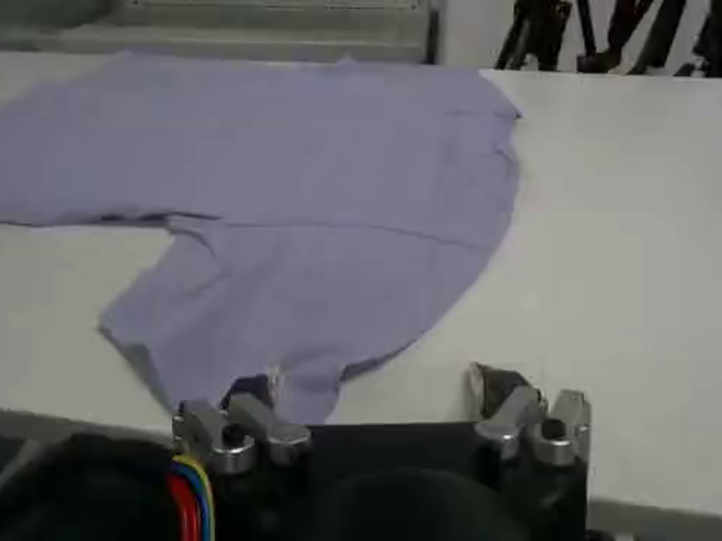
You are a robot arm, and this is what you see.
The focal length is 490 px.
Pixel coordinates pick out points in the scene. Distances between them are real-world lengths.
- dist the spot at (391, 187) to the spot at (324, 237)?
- 0.074 metres
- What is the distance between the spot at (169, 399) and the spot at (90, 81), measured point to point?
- 0.444 metres
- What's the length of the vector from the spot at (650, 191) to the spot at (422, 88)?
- 0.245 metres
